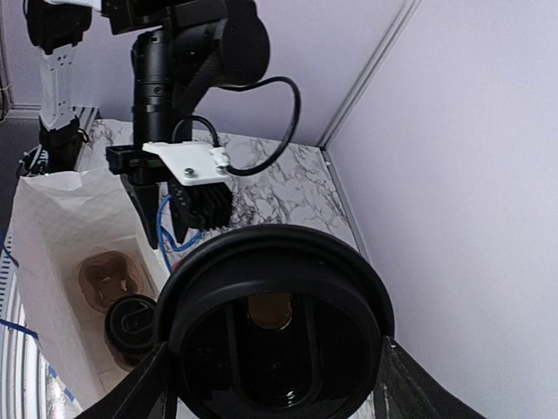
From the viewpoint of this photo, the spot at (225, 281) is 0.088 metres away.
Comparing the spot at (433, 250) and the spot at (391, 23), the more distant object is the spot at (391, 23).
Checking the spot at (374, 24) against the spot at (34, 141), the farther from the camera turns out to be the spot at (374, 24).
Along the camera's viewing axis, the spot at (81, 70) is 0.633 metres out.
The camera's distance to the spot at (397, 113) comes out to 0.715 metres.
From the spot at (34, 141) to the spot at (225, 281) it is 0.801 metres.
